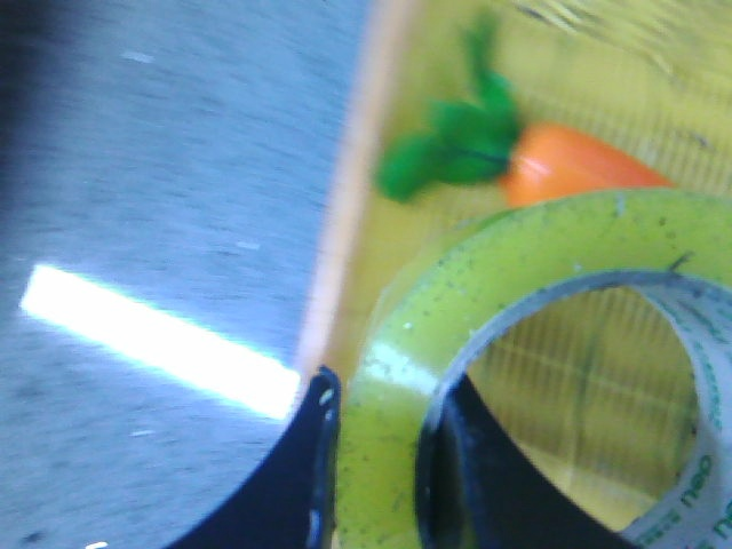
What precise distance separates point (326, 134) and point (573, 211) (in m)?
0.193

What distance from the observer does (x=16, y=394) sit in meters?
0.259

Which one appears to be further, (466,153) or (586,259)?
(466,153)

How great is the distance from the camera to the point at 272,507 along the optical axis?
7.0 cm

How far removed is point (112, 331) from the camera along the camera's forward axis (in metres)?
0.259

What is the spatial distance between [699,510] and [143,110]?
25.8 centimetres

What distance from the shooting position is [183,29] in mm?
264

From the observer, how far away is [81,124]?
264 mm

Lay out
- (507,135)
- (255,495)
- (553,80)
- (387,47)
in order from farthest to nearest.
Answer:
(553,80) > (507,135) > (387,47) > (255,495)

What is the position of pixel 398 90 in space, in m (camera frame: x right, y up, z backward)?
(0.010, 0.061, -0.198)

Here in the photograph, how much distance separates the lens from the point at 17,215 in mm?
262

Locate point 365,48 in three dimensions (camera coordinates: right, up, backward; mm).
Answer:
(-2, 100, -262)

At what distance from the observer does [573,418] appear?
0.811 ft

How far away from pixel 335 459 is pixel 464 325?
0.092ft

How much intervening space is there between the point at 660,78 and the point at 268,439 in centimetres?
23.9

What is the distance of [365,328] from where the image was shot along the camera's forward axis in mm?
212

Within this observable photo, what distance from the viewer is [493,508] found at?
0.224 feet

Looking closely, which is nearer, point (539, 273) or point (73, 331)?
point (539, 273)

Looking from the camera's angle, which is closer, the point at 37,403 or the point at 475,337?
the point at 475,337

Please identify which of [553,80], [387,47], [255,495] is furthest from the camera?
[553,80]

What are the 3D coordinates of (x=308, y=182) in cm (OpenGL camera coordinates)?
(-2.9, 3.7, -26.1)

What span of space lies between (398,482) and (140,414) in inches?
8.49

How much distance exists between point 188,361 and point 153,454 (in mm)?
44
